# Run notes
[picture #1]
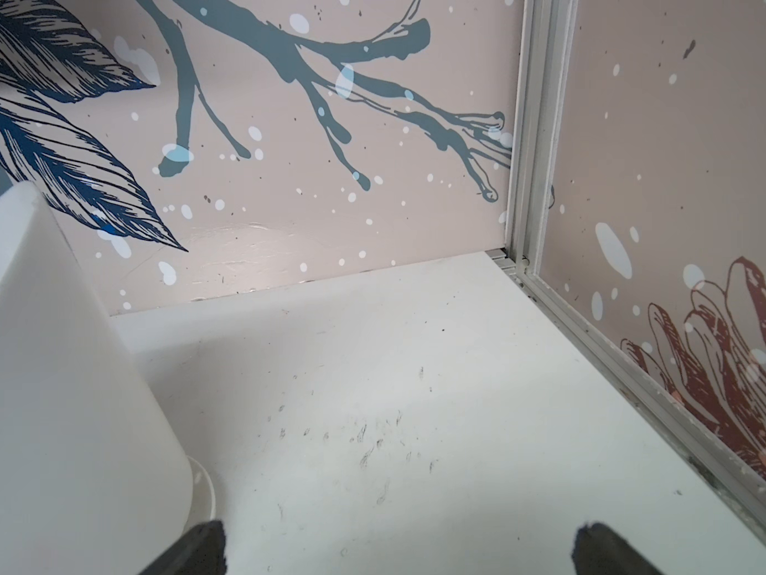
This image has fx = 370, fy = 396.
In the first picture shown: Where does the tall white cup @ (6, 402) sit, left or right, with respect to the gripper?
Left.
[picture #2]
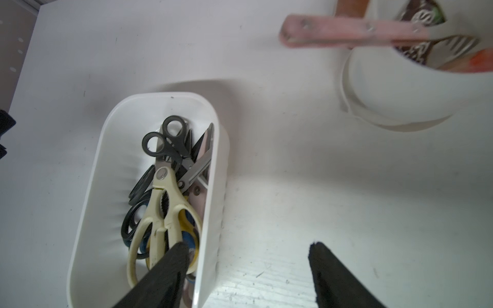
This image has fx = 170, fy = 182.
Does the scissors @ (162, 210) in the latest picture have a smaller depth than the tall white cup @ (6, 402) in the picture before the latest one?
Nope.
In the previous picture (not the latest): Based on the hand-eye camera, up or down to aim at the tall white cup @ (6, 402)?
Up.
